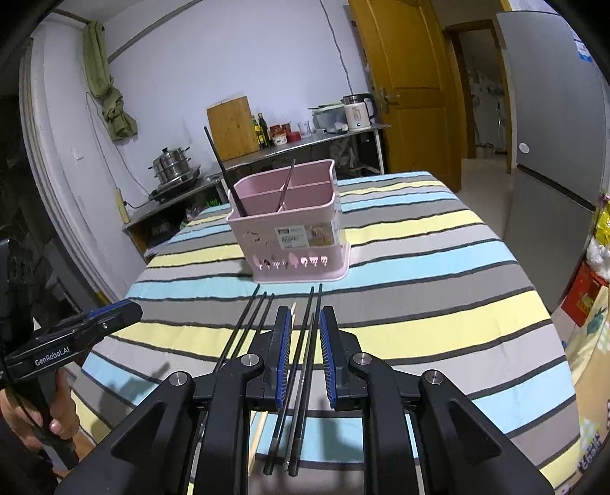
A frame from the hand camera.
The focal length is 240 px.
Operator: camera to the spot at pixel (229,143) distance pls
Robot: It's roughly 1.49 m from the lens.
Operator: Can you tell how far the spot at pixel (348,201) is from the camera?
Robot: Approximately 0.49 m.
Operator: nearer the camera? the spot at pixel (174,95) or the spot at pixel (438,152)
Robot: The spot at pixel (174,95) is nearer the lens.
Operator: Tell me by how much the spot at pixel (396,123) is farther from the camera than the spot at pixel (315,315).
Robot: Something like 1.10 m.
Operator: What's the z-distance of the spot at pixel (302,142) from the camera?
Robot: 1.34 m or so.
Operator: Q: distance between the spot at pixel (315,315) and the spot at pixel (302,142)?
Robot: The distance is about 1.32 m.
